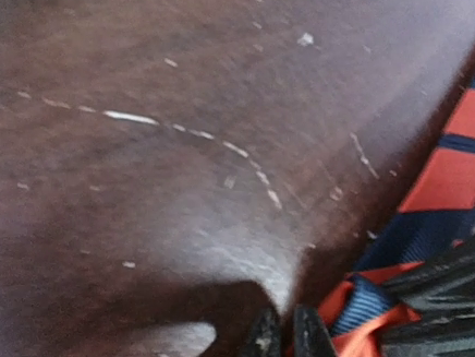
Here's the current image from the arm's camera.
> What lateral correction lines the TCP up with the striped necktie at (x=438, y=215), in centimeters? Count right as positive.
5.6
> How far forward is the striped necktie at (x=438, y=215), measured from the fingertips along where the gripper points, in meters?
0.041
